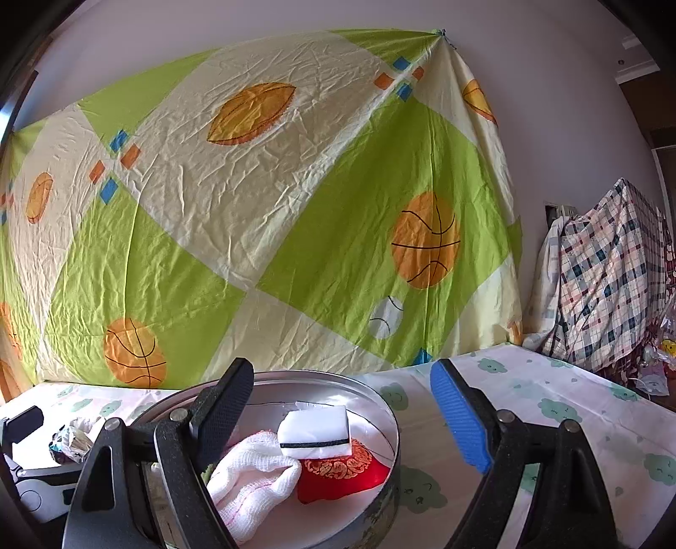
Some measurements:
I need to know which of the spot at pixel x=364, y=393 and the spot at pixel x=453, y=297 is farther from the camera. The spot at pixel x=453, y=297.
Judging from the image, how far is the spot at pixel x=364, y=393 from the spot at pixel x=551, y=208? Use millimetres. 636 mm.
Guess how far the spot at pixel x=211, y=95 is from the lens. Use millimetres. 311 mm.
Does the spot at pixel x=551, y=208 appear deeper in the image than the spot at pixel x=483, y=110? Yes.
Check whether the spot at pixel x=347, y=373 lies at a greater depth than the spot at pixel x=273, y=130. Yes.
